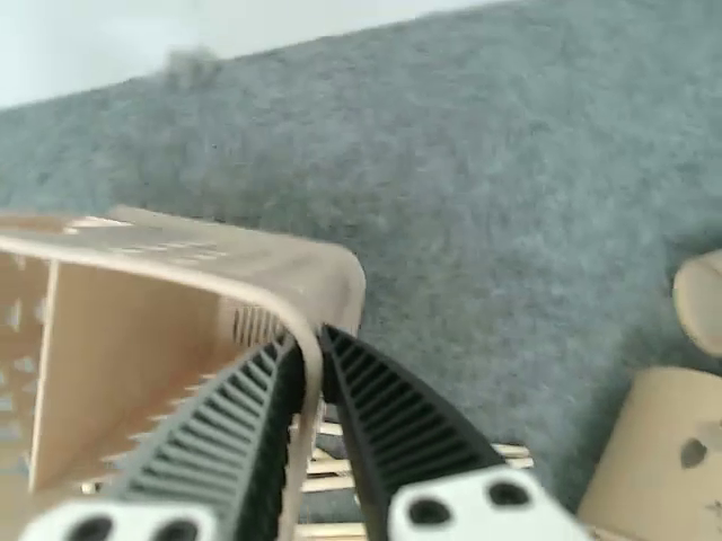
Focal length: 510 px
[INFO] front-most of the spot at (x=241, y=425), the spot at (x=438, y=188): The spot at (x=241, y=425).
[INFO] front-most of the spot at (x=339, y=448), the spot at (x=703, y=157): The spot at (x=339, y=448).
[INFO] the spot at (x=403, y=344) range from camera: 28.3 centimetres.
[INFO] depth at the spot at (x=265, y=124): 32.4 centimetres.
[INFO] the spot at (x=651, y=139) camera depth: 32.5 centimetres.
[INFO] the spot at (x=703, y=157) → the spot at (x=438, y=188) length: 17.0 centimetres.
